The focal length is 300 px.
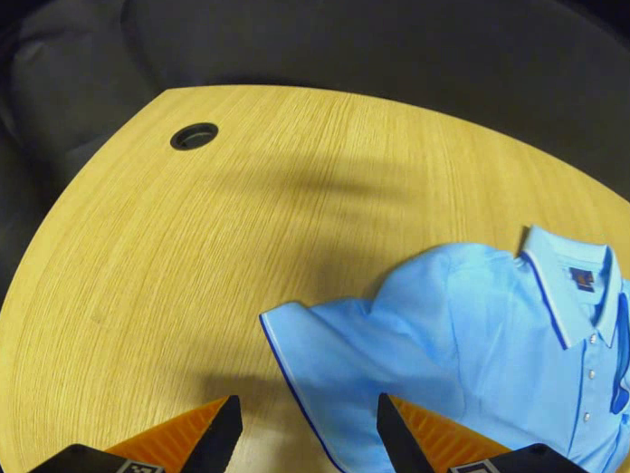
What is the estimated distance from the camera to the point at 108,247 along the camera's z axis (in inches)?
7.45

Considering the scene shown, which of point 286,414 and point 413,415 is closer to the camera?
point 413,415

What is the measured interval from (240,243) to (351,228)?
0.255 ft

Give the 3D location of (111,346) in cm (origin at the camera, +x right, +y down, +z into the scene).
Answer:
(-13.9, 7.8, 14.7)

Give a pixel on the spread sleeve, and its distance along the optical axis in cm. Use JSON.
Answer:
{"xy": [323, 371], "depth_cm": 14.8}

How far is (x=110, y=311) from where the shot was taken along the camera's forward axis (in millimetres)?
161

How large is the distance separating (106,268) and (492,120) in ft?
1.48

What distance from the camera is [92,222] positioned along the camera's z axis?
0.665ft

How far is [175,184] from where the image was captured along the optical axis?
0.22 meters

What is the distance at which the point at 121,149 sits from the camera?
0.842 feet

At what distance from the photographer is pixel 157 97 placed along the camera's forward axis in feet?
1.05

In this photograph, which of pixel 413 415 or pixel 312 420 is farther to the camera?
pixel 312 420

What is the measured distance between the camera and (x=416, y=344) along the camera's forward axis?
16.0 centimetres

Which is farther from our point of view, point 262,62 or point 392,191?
point 262,62

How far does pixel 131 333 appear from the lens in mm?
154

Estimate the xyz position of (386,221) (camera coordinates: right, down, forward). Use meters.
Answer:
(0.052, -0.013, 0.207)

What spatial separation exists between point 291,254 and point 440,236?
0.11 metres

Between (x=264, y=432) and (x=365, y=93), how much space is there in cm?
39.5
